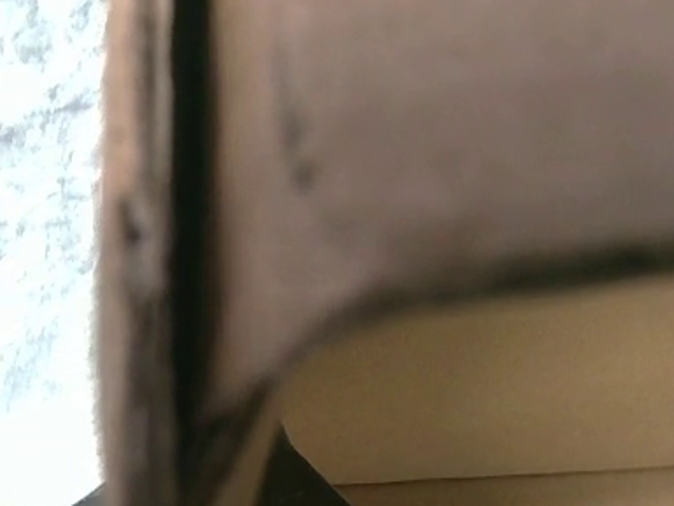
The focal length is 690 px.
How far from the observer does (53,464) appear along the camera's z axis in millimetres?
210

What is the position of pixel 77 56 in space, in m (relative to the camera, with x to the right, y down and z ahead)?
(-0.099, -0.075, 0.261)

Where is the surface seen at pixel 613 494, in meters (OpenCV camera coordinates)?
(0.081, 0.071, 0.203)

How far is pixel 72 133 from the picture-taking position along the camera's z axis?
25.0cm

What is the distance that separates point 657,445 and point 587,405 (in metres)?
0.045

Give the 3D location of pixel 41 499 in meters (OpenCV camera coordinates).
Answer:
(-0.096, 0.080, 0.207)

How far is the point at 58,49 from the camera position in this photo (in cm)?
26.2

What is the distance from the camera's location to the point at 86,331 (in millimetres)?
226

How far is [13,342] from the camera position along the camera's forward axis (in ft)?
0.732

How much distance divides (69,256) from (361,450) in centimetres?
13.0

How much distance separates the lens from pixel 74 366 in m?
0.222

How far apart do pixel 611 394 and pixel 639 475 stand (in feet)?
0.228

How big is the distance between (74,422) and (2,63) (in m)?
0.142

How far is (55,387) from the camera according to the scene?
21.9 centimetres

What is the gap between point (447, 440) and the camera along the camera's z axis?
16.7cm

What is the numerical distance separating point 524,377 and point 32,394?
0.161 meters

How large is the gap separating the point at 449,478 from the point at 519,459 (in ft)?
0.072

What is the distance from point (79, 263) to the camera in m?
0.234
